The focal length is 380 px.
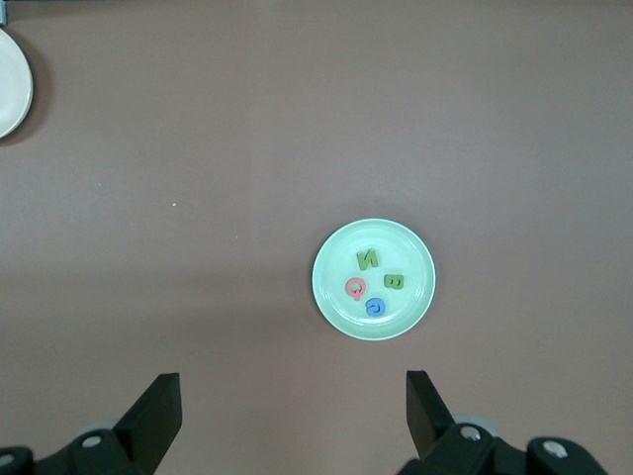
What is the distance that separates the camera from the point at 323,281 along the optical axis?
63.7 centimetres

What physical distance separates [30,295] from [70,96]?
35.2 centimetres

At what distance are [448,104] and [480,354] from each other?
421 mm

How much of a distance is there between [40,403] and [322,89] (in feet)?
2.42

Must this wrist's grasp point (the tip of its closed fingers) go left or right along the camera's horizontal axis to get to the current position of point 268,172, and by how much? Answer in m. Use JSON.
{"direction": "left", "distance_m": 0.073}

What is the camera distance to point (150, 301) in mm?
657

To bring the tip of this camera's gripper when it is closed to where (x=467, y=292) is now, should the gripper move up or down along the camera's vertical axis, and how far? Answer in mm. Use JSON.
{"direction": "down", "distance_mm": 30}

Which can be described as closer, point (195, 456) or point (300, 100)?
point (300, 100)

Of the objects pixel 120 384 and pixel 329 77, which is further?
pixel 120 384

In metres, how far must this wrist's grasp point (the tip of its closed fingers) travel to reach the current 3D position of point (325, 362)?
0.51

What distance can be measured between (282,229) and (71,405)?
49.1cm

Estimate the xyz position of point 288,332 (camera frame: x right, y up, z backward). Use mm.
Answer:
(-52, -158, -653)

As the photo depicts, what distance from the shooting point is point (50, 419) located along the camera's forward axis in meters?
0.68

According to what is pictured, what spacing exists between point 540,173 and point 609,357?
0.33 meters

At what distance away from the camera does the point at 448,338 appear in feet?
2.12

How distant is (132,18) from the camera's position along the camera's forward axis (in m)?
0.63

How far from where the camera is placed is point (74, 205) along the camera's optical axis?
0.65 meters

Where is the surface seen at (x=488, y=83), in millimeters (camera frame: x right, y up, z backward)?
(275, 253, -618)

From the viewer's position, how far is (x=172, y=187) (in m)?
0.65

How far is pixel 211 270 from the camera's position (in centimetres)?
65.1

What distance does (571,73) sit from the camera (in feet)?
2.01

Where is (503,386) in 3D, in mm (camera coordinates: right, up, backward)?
(315, -251, -646)

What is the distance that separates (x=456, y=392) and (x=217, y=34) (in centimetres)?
72.3

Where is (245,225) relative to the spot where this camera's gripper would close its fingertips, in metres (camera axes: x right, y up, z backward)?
(-0.112, 0.083, -0.480)
